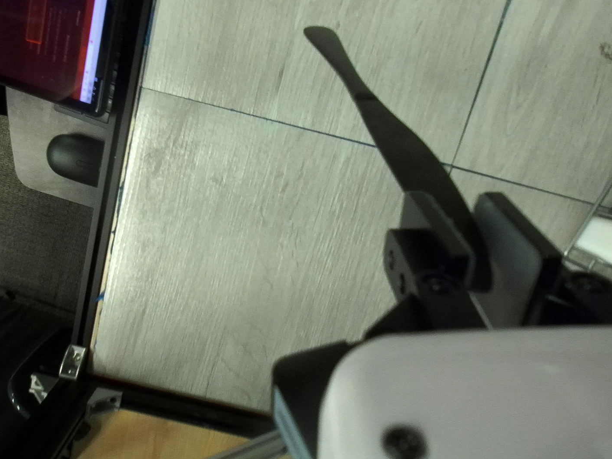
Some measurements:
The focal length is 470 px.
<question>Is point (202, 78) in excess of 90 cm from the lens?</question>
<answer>No</answer>
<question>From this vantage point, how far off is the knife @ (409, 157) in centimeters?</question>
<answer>18.2 cm</answer>
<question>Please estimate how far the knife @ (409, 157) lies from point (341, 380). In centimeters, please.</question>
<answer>12.0 cm</answer>
